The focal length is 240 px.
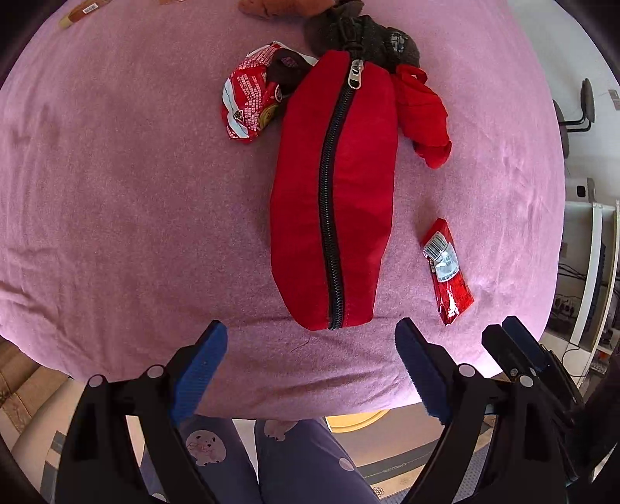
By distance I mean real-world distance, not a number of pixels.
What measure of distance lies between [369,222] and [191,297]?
0.135 m

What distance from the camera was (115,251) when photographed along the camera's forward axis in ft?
0.440

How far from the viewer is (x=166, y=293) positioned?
148 millimetres

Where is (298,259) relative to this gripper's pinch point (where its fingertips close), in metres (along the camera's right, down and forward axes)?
(-0.007, -0.033, 0.007)

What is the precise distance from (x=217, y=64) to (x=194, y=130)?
64mm

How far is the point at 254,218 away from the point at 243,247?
2.2cm

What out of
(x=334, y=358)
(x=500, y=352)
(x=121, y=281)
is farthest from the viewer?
(x=334, y=358)

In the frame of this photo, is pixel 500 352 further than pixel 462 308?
No

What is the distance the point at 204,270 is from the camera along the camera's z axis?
15.5 cm

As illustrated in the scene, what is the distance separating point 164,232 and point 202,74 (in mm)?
128

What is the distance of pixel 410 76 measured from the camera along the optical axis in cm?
13.0

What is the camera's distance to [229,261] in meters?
0.159

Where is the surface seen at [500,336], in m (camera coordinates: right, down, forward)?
(0.123, 0.051, 0.112)

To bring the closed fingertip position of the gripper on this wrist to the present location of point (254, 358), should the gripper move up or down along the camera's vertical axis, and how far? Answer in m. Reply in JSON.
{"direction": "down", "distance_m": 0.043}

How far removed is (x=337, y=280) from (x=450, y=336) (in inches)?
7.17

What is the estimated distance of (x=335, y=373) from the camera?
0.188 metres

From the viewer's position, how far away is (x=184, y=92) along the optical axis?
0.130 metres

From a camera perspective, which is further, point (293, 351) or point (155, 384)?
point (293, 351)

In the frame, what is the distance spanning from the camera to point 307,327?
138mm

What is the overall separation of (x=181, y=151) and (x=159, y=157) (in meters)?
0.018

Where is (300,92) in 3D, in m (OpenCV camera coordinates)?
(-0.006, -0.102, 0.122)

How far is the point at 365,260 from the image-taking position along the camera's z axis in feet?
0.487

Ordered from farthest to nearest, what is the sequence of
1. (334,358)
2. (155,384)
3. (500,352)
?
(334,358) → (500,352) → (155,384)

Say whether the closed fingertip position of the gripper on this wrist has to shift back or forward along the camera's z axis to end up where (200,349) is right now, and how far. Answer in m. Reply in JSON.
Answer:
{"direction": "back", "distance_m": 0.045}

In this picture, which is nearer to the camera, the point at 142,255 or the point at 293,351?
the point at 142,255

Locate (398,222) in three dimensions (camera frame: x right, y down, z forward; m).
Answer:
(0.073, -0.030, 0.189)

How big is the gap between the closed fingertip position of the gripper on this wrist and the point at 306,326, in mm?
10
